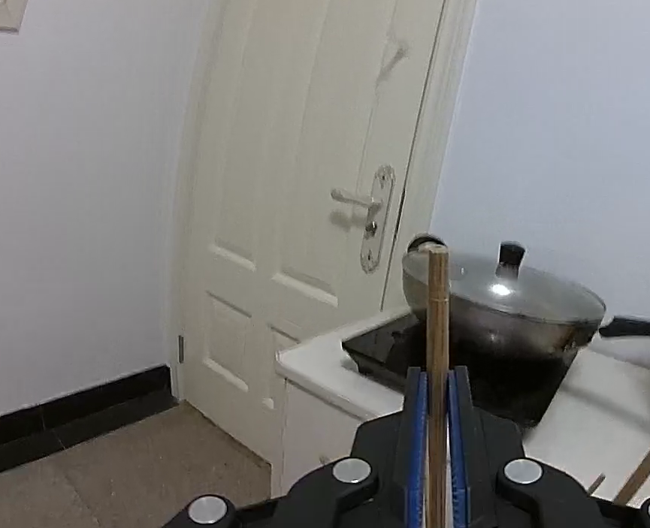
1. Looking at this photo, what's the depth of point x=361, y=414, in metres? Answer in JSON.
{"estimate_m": 0.552}
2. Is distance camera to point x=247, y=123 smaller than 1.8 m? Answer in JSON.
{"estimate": true}
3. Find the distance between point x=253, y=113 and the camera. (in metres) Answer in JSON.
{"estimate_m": 1.331}
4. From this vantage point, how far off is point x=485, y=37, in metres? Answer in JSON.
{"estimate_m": 0.870}
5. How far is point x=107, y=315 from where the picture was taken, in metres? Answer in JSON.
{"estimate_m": 1.533}
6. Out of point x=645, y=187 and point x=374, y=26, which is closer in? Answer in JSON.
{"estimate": "point x=645, y=187"}
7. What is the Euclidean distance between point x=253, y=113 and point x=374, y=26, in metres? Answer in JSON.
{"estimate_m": 0.457}
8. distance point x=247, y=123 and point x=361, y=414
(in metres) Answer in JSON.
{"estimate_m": 1.038}
